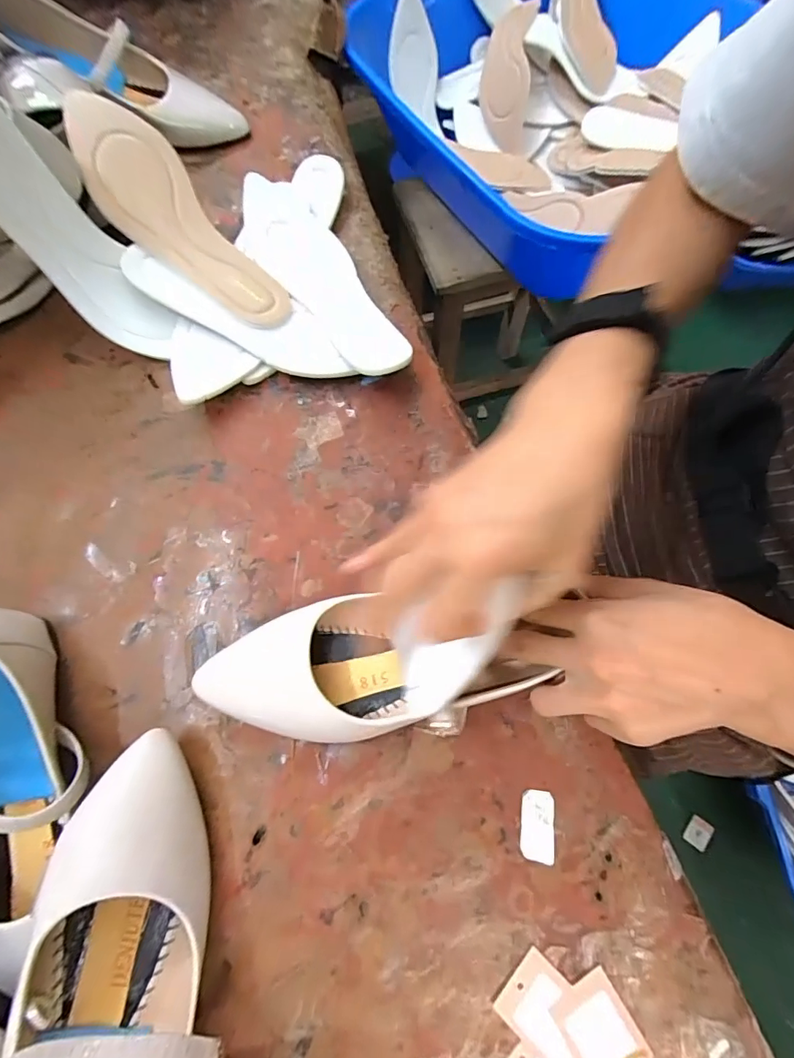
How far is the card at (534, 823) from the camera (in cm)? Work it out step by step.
Edges: (537, 789), (537, 863)
Actual size ≈ 4.7 cm
Size in pixels = 863 - 789 = 74 px
Focal length ≈ 460 px
Distance = focal length · actual size / size in pixels = 460 · 4.7 / 74 = 29.2 cm
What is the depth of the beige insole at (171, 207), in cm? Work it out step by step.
Edges: (72, 91), (258, 327)
Actual size ≈ 26.7 cm
Size in pixels = √((258 - 72)² + (327 - 91)²) = 300 px
Distance = focal length · actual size / size in pixels = 460 · 26.7 / 300 = 40.9 cm
